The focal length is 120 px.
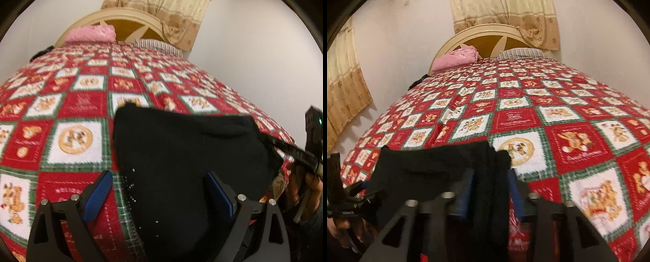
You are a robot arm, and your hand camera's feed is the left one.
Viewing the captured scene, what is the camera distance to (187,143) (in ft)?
0.449

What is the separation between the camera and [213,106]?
11.44 inches

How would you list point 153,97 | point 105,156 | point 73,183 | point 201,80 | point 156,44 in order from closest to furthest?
point 73,183 < point 105,156 < point 153,97 < point 201,80 < point 156,44

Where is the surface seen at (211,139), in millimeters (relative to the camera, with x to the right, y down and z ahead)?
(71, 2, 153)

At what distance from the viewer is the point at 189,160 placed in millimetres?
123

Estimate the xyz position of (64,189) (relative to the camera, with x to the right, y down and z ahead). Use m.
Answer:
(-0.095, 0.054, 0.092)

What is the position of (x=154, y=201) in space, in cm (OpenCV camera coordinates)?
(-0.2, 4.9, 8.7)

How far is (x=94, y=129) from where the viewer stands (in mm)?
161

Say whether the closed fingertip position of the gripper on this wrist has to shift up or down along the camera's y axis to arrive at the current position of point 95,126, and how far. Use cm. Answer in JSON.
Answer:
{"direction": "up", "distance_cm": 5.0}

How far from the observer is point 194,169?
11.7 centimetres

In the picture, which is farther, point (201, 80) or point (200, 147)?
point (201, 80)

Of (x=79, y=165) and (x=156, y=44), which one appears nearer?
(x=79, y=165)

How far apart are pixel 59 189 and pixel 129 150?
8.9 centimetres

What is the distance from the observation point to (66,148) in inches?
4.88

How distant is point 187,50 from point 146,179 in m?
2.101

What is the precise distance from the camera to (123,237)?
82 millimetres

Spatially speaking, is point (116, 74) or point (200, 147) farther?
point (116, 74)

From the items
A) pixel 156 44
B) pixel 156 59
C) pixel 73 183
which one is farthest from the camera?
pixel 156 44

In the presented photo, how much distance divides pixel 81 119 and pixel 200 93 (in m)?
0.345

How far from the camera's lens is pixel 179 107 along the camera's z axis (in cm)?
26.1

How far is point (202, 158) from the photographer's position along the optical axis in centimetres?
12.9

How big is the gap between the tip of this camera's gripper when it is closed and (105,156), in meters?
0.063

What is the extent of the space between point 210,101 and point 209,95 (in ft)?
0.215

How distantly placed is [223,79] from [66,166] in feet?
6.536

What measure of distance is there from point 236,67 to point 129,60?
1.579 metres

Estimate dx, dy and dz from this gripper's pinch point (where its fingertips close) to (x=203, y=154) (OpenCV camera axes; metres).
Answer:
(0.053, -0.015, 0.003)

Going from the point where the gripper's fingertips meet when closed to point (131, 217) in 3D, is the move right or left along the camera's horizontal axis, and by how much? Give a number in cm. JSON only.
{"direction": "left", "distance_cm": 2.5}
